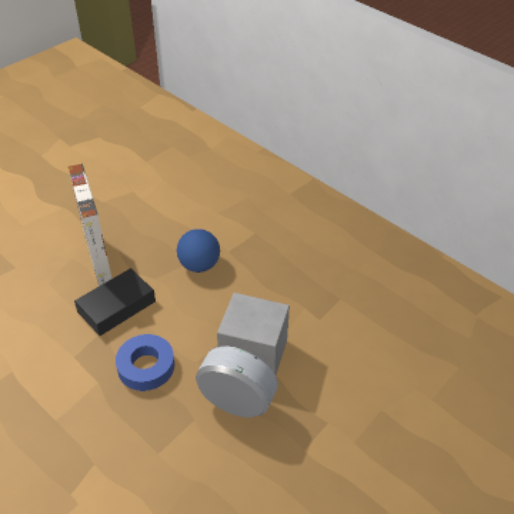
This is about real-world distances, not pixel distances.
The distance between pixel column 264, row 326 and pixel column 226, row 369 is 79 millimeters.
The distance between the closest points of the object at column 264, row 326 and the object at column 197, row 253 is 88 millimeters.
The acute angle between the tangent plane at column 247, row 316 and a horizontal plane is 0°.
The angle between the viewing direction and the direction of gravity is 43°.
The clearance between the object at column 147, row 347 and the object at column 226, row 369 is 45 millimeters.
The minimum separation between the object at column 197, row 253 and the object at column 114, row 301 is 52 millimeters.
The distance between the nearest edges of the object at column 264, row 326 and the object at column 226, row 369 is 17 millimeters.
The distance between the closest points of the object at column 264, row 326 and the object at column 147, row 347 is 52 millimeters.
